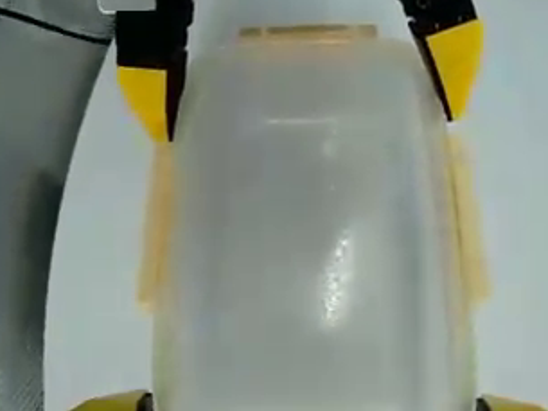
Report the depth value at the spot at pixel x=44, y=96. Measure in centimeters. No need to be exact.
25 cm

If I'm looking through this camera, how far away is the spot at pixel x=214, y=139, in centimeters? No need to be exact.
18 cm

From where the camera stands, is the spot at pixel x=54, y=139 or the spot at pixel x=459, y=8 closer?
the spot at pixel x=459, y=8

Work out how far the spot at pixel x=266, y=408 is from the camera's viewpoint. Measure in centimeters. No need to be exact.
13 cm

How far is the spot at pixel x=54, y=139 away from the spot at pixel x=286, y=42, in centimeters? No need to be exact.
19 cm

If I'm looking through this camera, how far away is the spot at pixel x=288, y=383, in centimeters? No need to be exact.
14 cm

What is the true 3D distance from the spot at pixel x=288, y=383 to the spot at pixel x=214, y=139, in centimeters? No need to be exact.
11 cm

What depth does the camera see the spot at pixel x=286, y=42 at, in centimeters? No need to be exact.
18 cm

